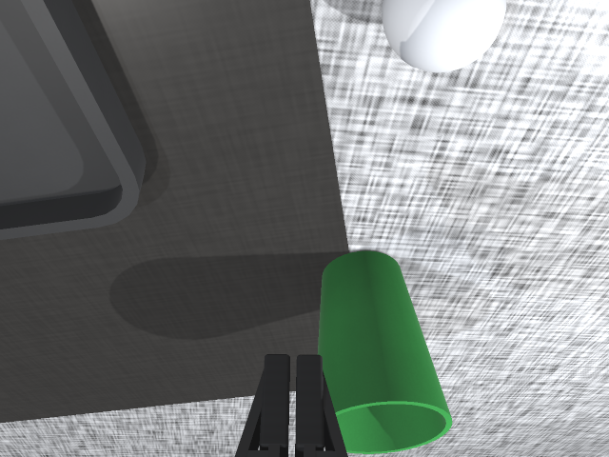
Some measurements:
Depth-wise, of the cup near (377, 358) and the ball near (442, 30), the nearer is the ball.
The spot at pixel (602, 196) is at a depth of 27.7 centimetres.
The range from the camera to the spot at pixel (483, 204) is 27.8 centimetres.
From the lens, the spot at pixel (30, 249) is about 28.9 centimetres away.
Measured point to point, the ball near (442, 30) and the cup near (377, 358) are 14.9 centimetres apart.
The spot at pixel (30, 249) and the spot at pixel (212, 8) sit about 17.6 centimetres from each other.
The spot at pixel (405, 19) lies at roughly 16.5 centimetres from the camera.
